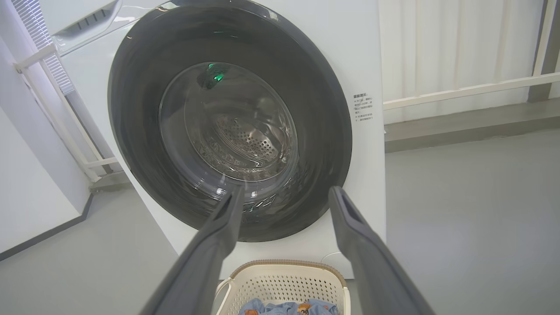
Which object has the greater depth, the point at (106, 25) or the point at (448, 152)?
The point at (448, 152).

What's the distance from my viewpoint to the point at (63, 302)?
Around 79.7 cm.

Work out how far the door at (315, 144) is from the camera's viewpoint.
Around 38.8 cm.

